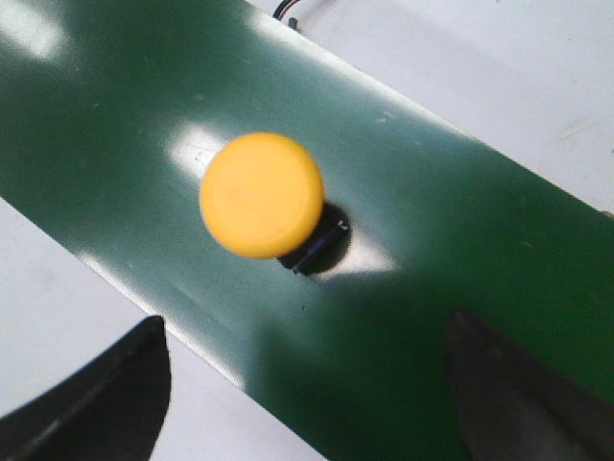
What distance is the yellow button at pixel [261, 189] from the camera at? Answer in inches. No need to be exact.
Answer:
5
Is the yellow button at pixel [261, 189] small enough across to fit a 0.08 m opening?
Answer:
Yes.
